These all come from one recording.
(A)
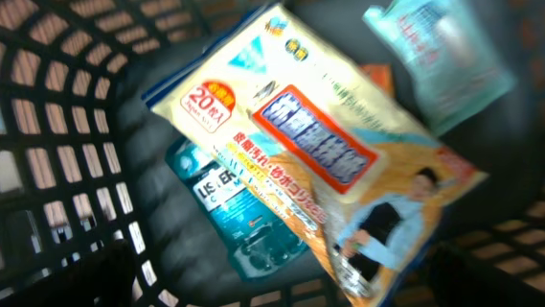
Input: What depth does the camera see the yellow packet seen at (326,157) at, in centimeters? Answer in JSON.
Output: {"estimate_cm": 20.5}
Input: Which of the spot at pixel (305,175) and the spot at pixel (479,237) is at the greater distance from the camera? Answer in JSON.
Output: {"estimate": "spot at pixel (479,237)"}
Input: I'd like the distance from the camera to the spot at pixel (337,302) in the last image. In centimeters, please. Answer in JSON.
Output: {"estimate_cm": 24.0}
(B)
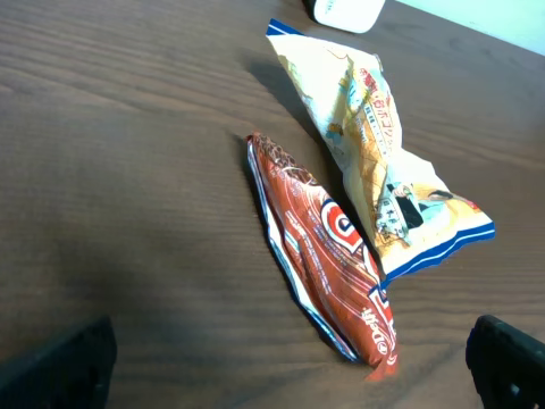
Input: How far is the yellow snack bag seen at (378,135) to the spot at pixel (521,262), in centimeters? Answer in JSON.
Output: {"estimate_cm": 20.2}
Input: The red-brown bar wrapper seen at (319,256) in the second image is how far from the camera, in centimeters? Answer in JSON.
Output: {"estimate_cm": 21.5}
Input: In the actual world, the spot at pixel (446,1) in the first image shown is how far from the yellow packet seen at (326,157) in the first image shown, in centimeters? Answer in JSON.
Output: {"estimate_cm": 16.5}
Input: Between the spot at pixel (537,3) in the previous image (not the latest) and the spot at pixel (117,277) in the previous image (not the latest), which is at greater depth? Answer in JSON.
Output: {"estimate": "spot at pixel (537,3) in the previous image (not the latest)"}
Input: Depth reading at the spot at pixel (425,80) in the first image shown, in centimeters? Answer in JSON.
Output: {"estimate_cm": 25.5}
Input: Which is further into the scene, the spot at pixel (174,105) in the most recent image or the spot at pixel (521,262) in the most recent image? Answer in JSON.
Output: {"estimate": "spot at pixel (521,262) in the most recent image"}
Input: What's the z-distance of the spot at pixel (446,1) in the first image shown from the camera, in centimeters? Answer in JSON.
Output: {"estimate_cm": 24.0}
